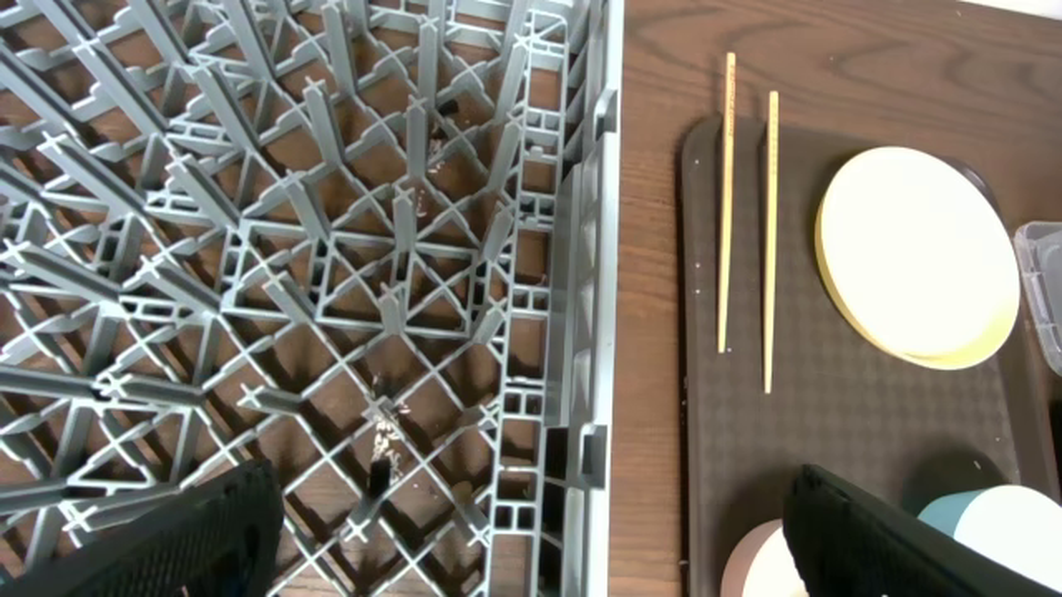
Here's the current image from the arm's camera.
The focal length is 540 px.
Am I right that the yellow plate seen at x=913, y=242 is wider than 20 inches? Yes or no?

No.

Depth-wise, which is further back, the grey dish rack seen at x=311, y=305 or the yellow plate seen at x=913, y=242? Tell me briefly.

I'd go with the yellow plate.

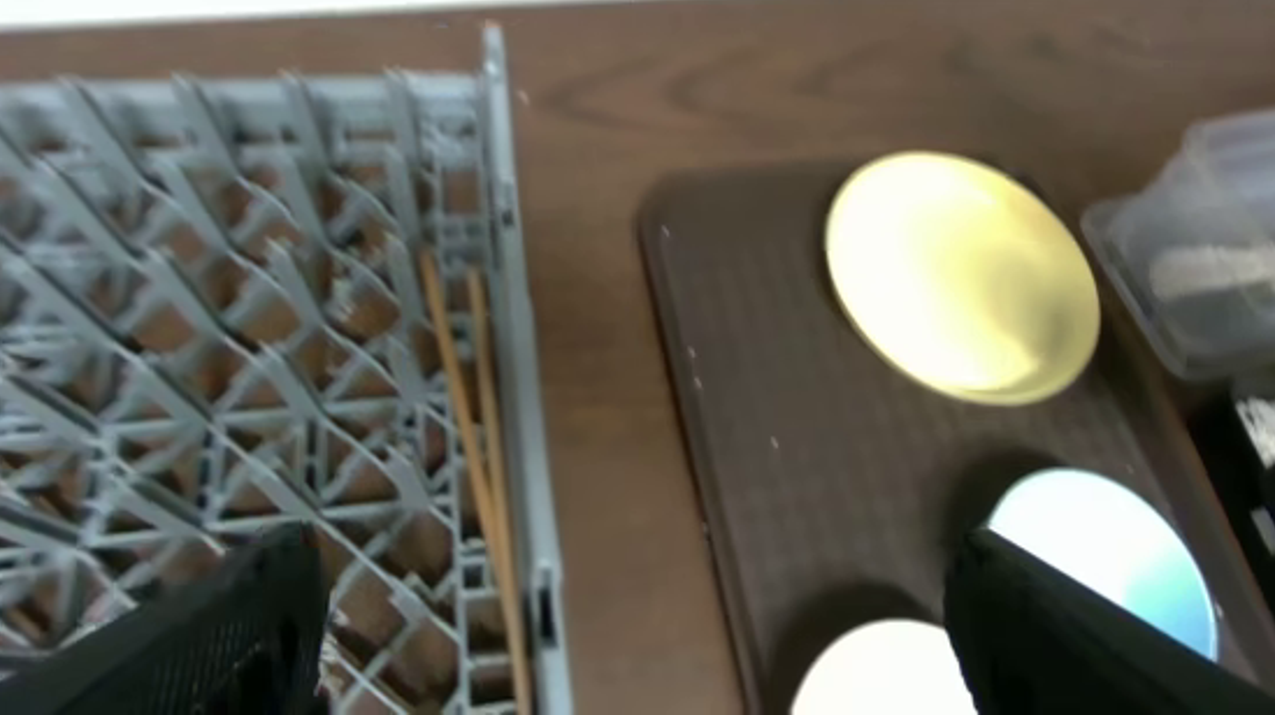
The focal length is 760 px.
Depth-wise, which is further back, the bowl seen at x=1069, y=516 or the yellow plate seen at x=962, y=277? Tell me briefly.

I'd go with the yellow plate.

